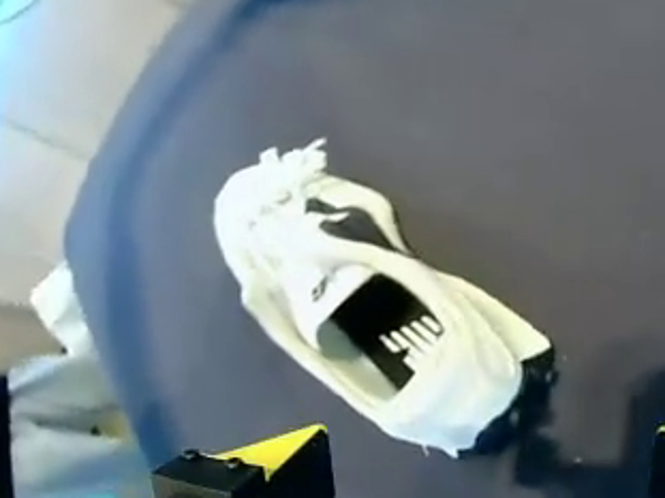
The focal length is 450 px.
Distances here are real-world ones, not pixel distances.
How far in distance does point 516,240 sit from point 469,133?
92 mm

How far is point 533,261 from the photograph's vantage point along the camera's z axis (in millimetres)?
256

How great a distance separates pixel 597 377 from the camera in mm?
213

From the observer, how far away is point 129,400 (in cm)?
50.7

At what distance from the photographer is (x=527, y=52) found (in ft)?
0.980

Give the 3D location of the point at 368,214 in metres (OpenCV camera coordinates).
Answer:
(0.025, -0.024, 0.315)

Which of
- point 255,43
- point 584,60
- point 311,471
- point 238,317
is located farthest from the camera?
point 255,43

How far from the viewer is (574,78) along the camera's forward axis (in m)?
0.270

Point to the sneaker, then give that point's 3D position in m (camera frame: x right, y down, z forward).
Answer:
(381, 310), at (0.029, 0.037, 0.270)

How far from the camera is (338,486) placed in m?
0.299

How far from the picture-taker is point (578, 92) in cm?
26.5

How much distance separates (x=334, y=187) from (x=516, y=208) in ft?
0.422

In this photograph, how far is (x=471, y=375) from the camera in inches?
7.18

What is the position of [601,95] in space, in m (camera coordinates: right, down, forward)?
(0.175, -0.110, 0.254)

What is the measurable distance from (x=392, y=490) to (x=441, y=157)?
238 mm

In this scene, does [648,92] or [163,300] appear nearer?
[648,92]

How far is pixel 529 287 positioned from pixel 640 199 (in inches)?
3.52

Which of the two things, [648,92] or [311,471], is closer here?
[311,471]
